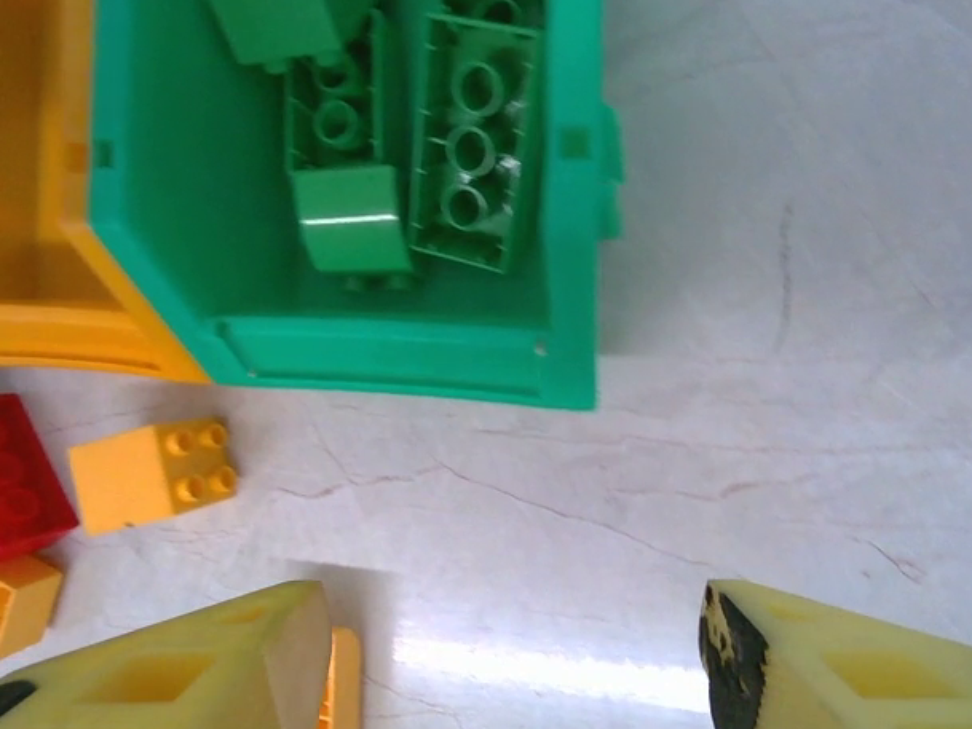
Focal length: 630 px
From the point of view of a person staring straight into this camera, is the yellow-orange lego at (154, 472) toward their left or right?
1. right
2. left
1.

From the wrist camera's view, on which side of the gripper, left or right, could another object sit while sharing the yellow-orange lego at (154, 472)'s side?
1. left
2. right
1.

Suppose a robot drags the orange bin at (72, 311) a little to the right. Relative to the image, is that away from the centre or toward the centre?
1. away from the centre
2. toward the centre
2.

